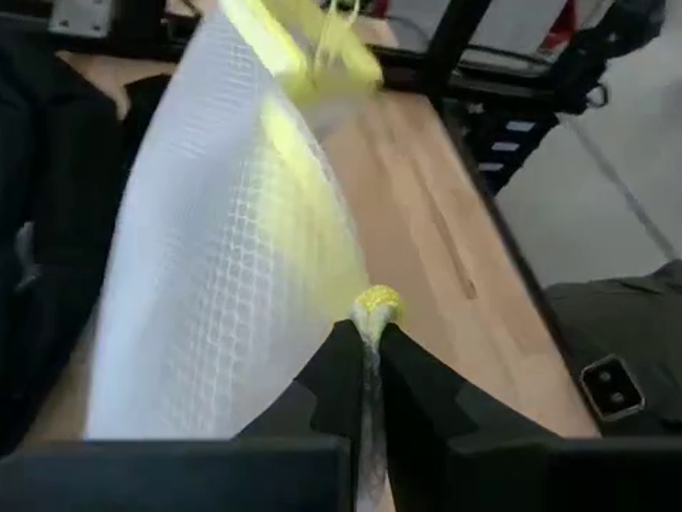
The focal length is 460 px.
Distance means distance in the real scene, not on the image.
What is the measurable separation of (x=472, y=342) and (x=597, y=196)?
2.324m

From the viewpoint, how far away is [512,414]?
0.211 ft

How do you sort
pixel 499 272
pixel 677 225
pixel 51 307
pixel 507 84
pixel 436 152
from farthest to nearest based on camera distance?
pixel 677 225, pixel 507 84, pixel 436 152, pixel 499 272, pixel 51 307

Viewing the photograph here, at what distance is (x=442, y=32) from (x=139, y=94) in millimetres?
368

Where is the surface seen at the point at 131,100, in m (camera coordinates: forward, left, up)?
(0.437, 0.203, 0.151)

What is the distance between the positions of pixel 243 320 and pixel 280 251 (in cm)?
2.2

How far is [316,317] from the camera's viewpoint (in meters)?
0.122

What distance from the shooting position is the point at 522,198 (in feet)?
7.115

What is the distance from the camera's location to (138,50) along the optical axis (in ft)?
1.600

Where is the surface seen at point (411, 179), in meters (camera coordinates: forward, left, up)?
(0.517, -0.078, 0.085)

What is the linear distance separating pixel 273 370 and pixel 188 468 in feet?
0.289

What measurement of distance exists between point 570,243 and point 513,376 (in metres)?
1.893

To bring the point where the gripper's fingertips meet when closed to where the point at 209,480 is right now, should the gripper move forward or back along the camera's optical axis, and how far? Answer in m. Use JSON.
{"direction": "back", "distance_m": 0.075}

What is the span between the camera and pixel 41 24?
456 mm

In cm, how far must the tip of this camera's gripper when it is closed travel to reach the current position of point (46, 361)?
23.6

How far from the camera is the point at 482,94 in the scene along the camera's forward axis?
26.17 inches

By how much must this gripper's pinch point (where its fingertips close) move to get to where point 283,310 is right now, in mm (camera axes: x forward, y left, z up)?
(15, 22, 5)

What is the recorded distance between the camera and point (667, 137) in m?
3.048

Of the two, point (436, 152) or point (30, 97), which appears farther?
point (436, 152)

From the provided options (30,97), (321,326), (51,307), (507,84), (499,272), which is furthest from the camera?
(507,84)

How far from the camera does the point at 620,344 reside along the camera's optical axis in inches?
26.78

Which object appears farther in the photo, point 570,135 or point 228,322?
point 570,135

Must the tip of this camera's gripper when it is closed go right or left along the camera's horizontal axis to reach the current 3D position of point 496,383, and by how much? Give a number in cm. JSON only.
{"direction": "right", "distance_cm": 12.5}

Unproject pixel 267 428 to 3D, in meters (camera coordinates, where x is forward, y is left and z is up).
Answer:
(0.059, 0.010, -0.022)

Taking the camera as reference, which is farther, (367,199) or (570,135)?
(570,135)

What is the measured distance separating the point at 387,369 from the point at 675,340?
0.800 m

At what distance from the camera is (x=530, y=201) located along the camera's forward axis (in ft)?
7.153
